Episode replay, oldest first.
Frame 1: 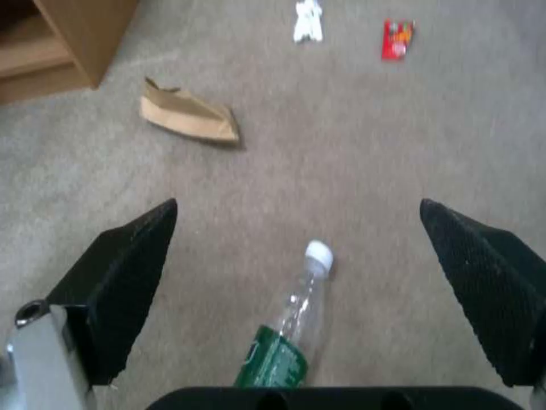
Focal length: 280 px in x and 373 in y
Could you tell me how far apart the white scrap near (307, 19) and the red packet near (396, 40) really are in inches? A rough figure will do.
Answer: 7
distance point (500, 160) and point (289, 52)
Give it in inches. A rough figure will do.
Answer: 14
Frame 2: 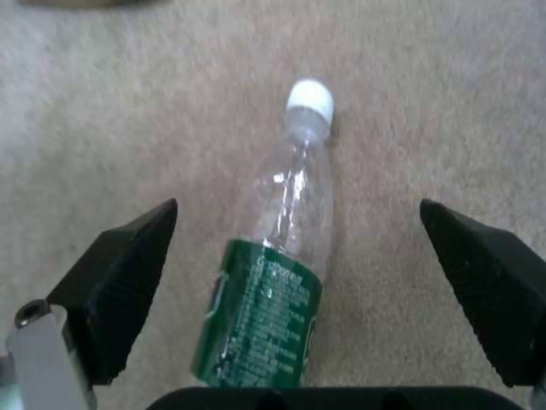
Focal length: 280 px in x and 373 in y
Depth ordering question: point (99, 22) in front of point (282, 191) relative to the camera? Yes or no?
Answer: no
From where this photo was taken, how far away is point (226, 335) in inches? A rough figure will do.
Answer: 5
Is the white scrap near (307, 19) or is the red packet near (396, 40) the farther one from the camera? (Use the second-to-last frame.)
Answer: white scrap
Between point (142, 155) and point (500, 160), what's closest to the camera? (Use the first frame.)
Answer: point (500, 160)
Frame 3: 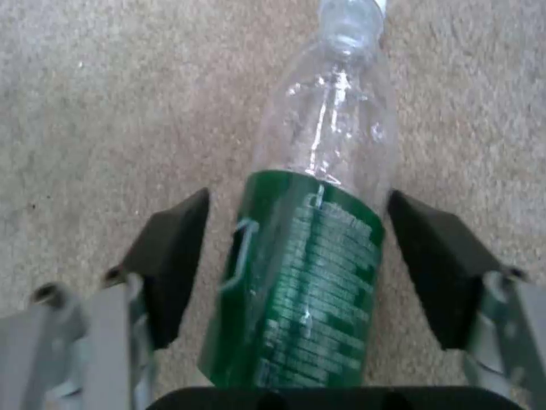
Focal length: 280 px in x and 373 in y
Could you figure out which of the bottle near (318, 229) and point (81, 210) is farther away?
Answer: point (81, 210)
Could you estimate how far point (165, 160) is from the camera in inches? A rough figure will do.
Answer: 7
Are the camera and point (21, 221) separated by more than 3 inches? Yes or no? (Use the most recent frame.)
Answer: yes
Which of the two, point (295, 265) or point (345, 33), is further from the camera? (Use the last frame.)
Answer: point (345, 33)
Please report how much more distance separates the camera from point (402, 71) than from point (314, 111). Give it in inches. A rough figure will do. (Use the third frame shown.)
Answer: 2
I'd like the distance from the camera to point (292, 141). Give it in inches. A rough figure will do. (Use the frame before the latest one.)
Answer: 7
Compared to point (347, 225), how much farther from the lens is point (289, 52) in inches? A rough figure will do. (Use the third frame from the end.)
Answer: 8
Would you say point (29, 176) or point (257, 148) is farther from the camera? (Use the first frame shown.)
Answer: point (29, 176)
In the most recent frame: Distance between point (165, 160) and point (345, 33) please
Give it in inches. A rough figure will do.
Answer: 4
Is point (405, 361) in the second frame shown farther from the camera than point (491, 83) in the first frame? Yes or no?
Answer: no
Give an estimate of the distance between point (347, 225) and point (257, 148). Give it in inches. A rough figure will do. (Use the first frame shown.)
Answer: 7
